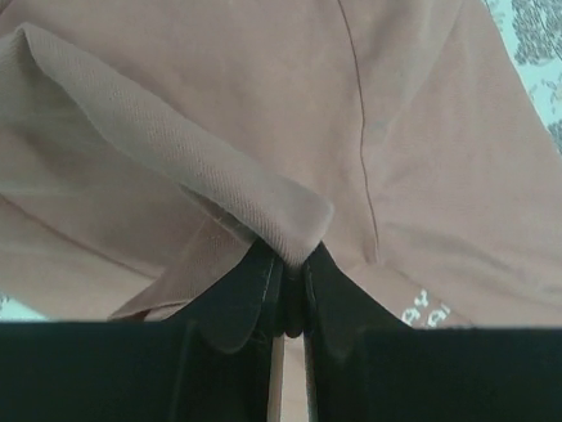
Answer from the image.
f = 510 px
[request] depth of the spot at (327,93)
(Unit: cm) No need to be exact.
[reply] 24 cm
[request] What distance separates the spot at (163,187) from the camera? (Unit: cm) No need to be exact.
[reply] 21 cm
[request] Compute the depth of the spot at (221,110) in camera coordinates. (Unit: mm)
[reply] 219 mm
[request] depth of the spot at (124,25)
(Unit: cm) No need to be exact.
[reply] 19 cm
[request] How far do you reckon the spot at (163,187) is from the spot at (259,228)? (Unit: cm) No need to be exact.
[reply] 10 cm
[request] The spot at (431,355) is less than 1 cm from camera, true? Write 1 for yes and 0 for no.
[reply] 0
